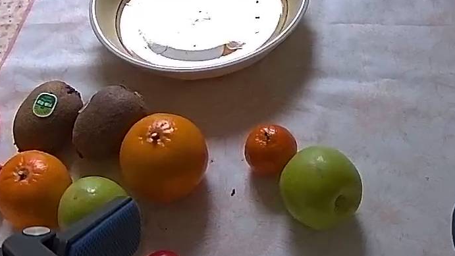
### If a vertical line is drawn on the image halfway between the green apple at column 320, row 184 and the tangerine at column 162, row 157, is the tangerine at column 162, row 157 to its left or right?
Left

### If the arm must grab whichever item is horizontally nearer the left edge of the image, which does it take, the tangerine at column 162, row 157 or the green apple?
The tangerine

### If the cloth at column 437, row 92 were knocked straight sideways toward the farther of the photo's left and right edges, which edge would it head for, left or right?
Left

